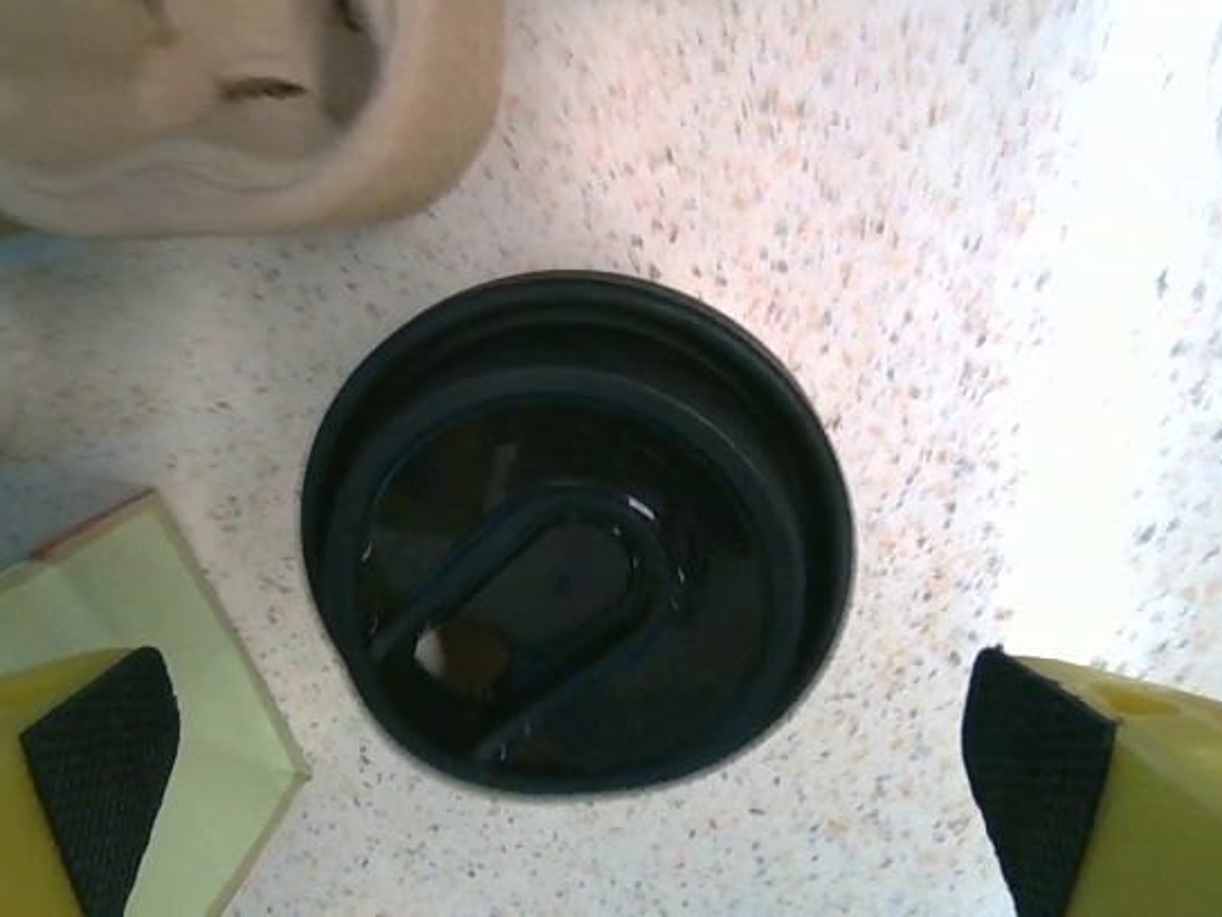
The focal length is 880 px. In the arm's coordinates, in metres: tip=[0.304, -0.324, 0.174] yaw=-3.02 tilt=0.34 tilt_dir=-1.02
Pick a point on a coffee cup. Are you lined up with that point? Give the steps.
Coffee cup: pixel (578, 536)
Where the gripper would land: (606, 566)
Offset right in the picture ≈ -0.003 m
Offset up in the picture ≈ 0.004 m
Picture right, in the arm's axes = (cos(yaw), sin(yaw)) = (cos(-3.02), sin(-3.02)) = (-0.993, -0.121)
Picture up, in the arm's axes = (-sin(yaw), cos(yaw)) = (0.121, -0.993)
Move = offset right * picture right + offset up * picture up = -0.003 * (-0.993, -0.121) + 0.004 * (0.121, -0.993) = (0.003, -0.004) m
Goal = tip + move = (0.304, -0.324) + (0.003, -0.004) = (0.307, -0.328) m
Distance to move = sqrt(0.003^2 + (-0.004)^2) = 0.005 m
Lined up (within 0.02 m)? 0.005 < 0.02, so yes
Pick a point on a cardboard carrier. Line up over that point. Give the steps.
Cardboard carrier: pixel (174, 41)
Where the gripper would land: (606, 566)
Offset right in the picture ≈ -0.105 m
Offset up in the picture ≈ 0.091 m
Picture right, in the arm's axes = (cos(yaw), sin(yaw)) = (cos(-3.02), sin(-3.02)) = (-0.993, -0.121)
Picture up, in the arm's axes = (-sin(yaw), cos(yaw)) = (0.121, -0.993)
Move = offset right * picture right + offset up * picture up = -0.105 * (-0.993, -0.121) + 0.091 * (0.121, -0.993) = (0.115, -0.078) m
Goal = tip + move = (0.304, -0.324) + (0.115, -0.078) = (0.419, -0.402) m
Distance to move = sqrt(0.115^2 + (-0.078)^2) = 0.139 m
Lined up already (within 0.02 m)? 0.139 >= 0.02, so no
